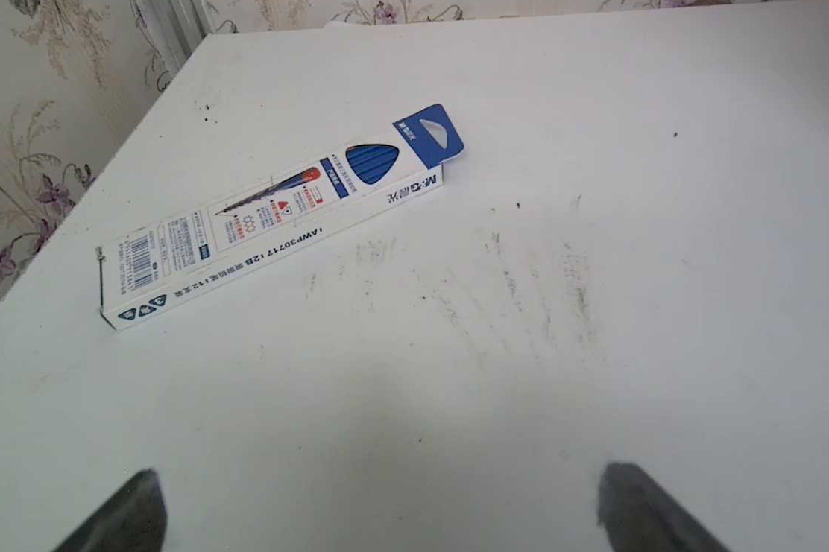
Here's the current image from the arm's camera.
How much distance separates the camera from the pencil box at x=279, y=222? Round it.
~10 in.
